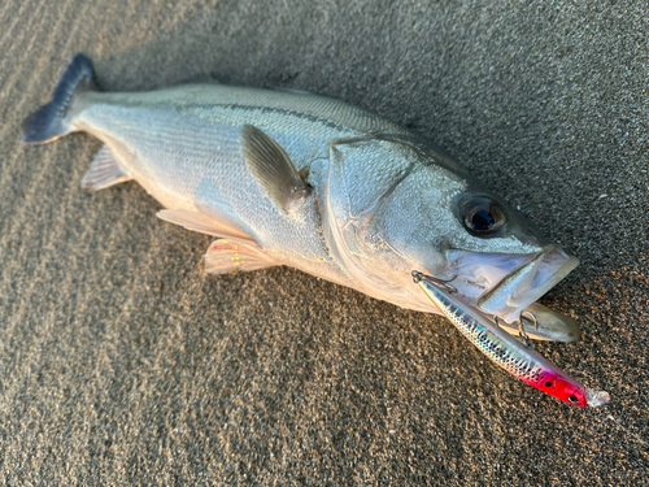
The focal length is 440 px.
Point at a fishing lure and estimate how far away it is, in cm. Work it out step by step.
Location: (506, 348)
Edge pixels: (413, 278), (597, 405)
Size in pixels = √((597 - 413)² + (405 - 278)²) = 224 px
Real size ≈ 11.5 cm
Distance from the camera = focal length × real size / size in pixels = 440 × 11.5 / 224 = 22.6 cm
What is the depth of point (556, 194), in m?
0.331
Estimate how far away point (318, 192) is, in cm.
30.4
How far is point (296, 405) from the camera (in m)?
0.336
